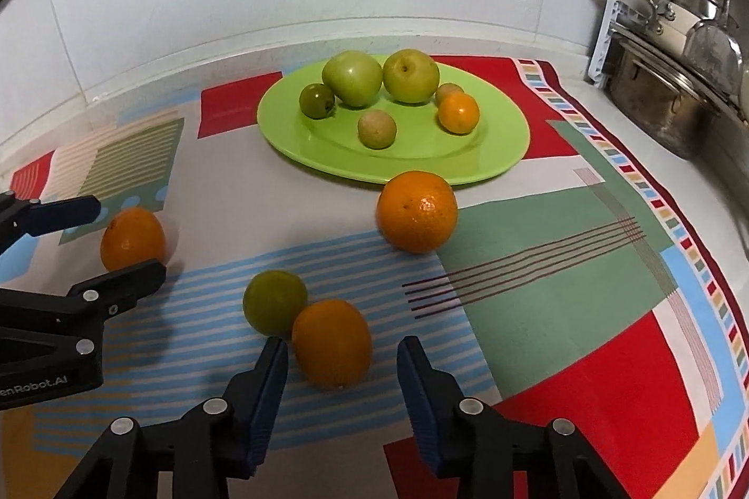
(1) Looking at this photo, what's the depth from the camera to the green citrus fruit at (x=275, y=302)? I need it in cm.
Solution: 12.8 centimeters.
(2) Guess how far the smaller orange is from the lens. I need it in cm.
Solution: 11.2 centimeters.
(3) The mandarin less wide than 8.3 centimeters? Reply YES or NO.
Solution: YES.
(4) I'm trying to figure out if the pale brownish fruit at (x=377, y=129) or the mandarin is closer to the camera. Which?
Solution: The mandarin.
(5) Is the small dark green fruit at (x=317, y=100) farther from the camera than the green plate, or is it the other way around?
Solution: The small dark green fruit.
